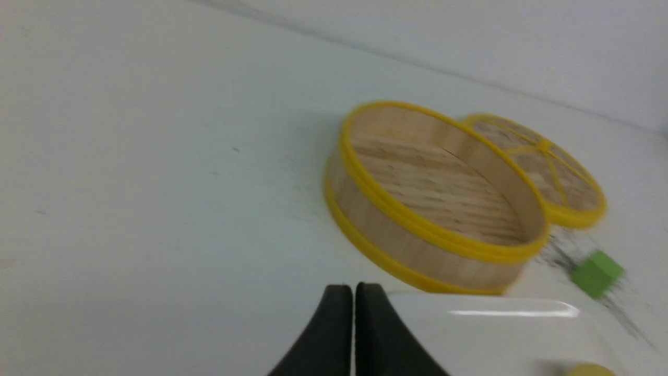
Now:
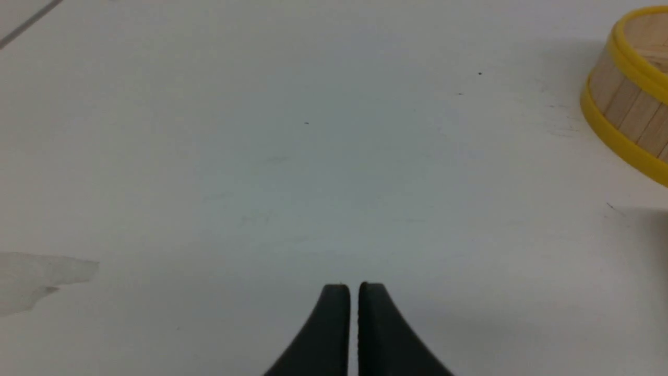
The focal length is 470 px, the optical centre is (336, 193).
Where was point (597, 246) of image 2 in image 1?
hidden
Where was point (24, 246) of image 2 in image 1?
out of view
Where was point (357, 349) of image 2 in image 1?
on the gripper
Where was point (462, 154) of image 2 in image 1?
[210, 247]
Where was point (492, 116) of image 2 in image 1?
[244, 202]
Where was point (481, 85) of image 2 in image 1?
[239, 167]
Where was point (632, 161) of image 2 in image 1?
[355, 244]
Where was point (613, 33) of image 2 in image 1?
[342, 134]
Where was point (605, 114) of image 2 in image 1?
[337, 201]
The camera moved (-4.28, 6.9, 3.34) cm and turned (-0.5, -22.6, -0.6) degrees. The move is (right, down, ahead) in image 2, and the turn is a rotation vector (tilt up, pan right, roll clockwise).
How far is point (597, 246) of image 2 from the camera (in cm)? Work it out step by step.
Same point in image 1: hidden, so can't triangulate
Estimated depth ≈ 29.5 cm
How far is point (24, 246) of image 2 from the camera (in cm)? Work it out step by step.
Same point in image 1: out of view, so can't triangulate
Estimated depth ≈ 25.9 cm
